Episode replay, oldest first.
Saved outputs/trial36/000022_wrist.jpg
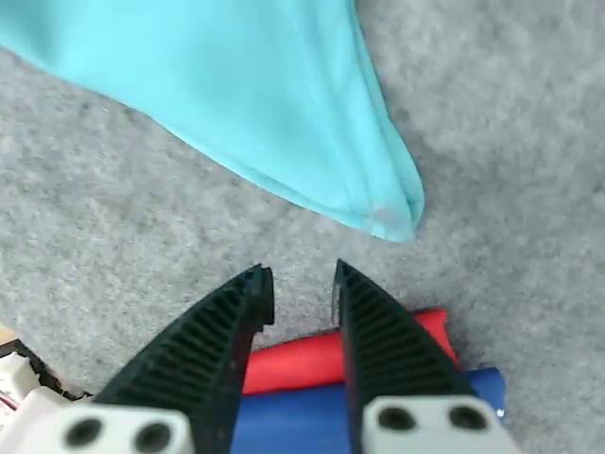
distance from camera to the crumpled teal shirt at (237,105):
144 millimetres
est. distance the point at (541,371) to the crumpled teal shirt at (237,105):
188 millimetres
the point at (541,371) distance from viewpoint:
208 millimetres
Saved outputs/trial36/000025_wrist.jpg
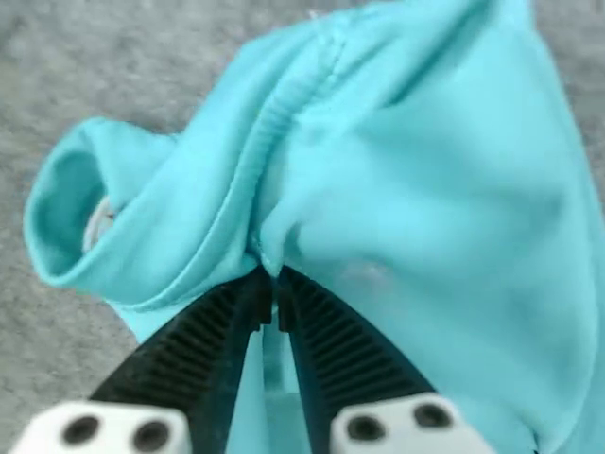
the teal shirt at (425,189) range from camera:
118 millimetres
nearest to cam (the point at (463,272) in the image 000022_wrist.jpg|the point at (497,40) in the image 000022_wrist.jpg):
the point at (497,40) in the image 000022_wrist.jpg
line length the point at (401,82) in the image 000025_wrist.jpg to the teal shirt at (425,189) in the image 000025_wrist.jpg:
30 millimetres
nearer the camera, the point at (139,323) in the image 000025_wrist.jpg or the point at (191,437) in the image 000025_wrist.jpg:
the point at (191,437) in the image 000025_wrist.jpg
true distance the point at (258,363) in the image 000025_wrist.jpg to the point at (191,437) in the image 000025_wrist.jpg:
69 millimetres
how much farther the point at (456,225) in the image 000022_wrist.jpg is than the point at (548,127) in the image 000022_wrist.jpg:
25 millimetres
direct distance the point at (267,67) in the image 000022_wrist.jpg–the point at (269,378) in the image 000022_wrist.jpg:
142 millimetres
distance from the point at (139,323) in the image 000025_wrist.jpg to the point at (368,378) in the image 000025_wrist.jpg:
78 millimetres
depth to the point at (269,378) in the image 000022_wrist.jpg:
206 millimetres
